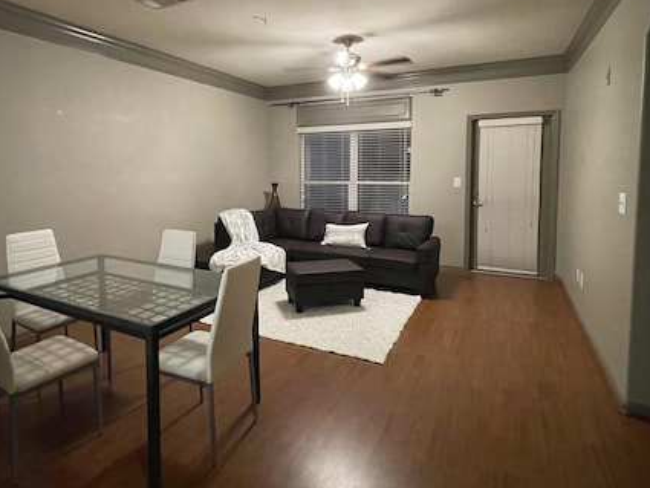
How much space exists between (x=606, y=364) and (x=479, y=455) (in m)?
1.33

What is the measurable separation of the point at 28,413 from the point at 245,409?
125cm

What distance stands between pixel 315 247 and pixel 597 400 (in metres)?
3.11

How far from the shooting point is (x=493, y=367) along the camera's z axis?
2.95 meters

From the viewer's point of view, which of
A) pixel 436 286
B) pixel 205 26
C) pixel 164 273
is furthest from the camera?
pixel 436 286

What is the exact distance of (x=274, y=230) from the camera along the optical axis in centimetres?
569

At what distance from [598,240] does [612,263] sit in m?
0.41

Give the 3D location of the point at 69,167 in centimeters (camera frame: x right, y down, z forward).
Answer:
(-229, -70, 337)

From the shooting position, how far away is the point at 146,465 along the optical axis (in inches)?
78.6

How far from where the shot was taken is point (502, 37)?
3715 mm

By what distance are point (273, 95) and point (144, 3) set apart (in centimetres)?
330

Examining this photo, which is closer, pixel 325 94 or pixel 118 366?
pixel 118 366

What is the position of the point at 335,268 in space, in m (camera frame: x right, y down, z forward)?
(0.09, 0.21, 3.94)

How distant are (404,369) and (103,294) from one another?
2.01 metres

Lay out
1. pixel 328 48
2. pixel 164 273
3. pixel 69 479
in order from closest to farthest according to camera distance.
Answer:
1. pixel 69 479
2. pixel 164 273
3. pixel 328 48

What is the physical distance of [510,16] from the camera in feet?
10.3

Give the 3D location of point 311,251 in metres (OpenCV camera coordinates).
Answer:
(-0.18, 0.06, 4.79)

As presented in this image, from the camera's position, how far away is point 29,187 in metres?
3.10

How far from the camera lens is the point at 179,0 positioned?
271cm

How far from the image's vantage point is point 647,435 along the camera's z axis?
2.26m

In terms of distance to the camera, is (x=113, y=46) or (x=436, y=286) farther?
(x=436, y=286)

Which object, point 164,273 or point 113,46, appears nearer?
point 164,273

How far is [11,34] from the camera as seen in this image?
110 inches
